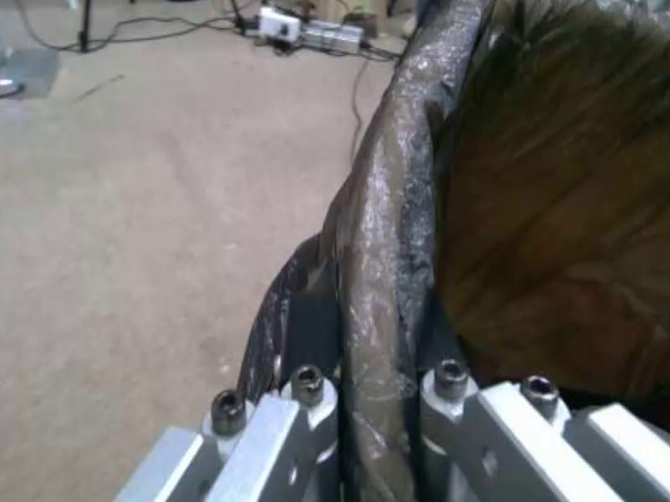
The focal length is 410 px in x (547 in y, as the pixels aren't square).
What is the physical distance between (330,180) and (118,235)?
19.76 inches

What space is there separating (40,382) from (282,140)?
2.497 ft

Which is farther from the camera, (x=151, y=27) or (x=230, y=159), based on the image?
(x=151, y=27)

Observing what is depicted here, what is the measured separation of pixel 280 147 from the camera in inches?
45.15

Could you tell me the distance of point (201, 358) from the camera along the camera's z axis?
2.126 feet

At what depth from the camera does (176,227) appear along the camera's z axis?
2.815 ft

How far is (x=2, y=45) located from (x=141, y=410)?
111.8cm

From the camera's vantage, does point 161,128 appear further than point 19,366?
Yes

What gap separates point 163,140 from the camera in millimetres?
1092

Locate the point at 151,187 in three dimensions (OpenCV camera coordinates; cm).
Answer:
(-42.9, -11.2, 93.9)

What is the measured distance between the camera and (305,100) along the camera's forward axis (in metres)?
1.382

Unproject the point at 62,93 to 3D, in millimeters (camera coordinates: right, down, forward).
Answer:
(-813, -353, 1189)

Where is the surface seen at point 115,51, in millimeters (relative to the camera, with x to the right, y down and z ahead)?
(-797, -544, 1460)

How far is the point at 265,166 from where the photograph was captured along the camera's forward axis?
3.503 ft

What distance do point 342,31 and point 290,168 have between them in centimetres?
89.5

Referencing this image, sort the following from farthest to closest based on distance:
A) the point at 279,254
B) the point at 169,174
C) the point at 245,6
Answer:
the point at 245,6
the point at 169,174
the point at 279,254

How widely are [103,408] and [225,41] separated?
1390 mm

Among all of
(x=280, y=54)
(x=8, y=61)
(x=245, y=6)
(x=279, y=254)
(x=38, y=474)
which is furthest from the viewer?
(x=245, y=6)

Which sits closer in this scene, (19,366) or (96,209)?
(19,366)

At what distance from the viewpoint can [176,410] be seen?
22.94 inches

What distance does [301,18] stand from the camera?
1854 mm

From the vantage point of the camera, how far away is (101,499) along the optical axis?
48.7 centimetres

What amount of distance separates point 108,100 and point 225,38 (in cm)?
62.9
